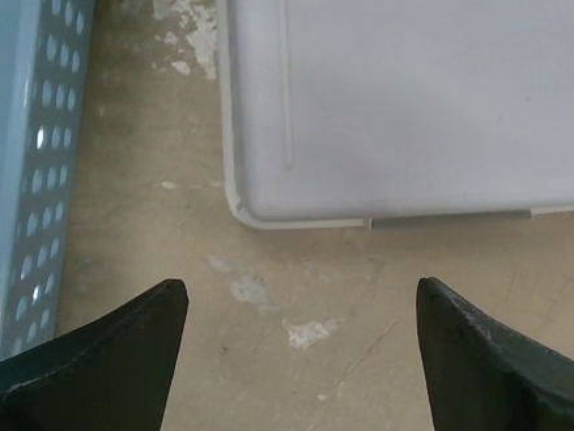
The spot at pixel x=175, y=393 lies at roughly 247 millimetres from the camera.
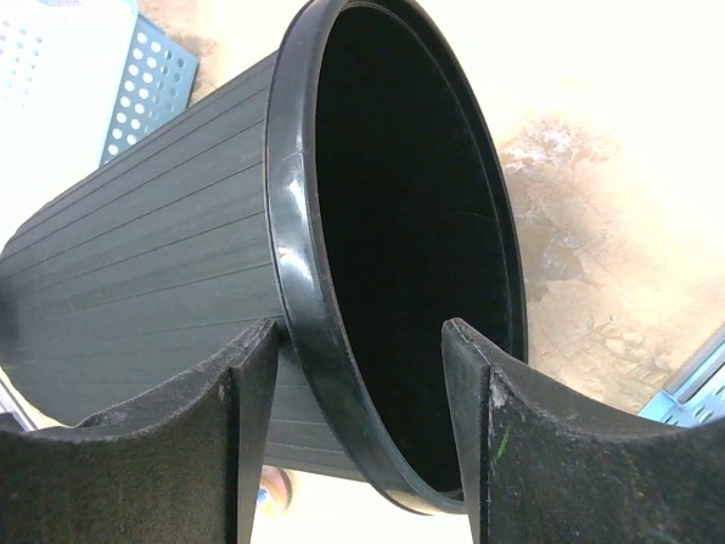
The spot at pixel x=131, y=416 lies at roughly 75 millimetres from the camera.
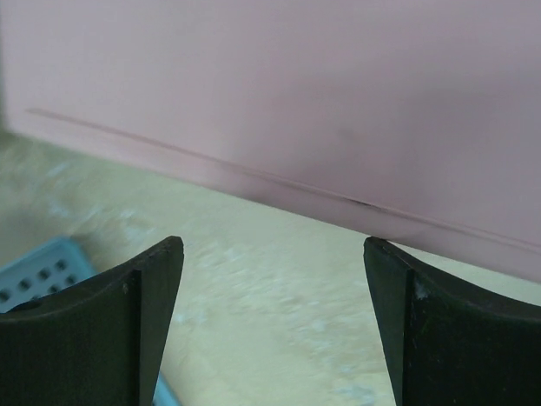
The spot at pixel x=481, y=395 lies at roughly 68 millimetres from the camera.
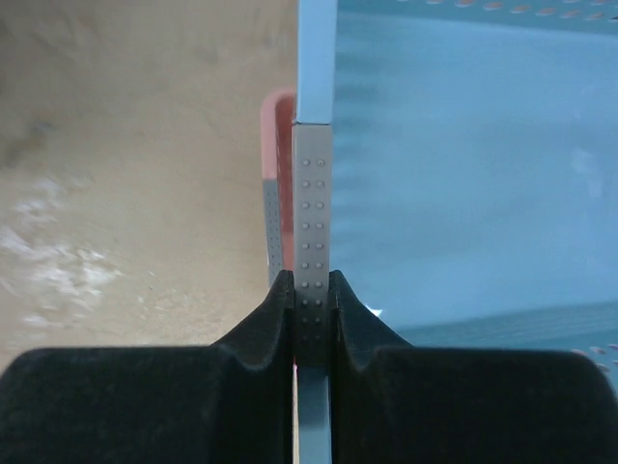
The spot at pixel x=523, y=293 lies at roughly 252 millimetres from the camera.
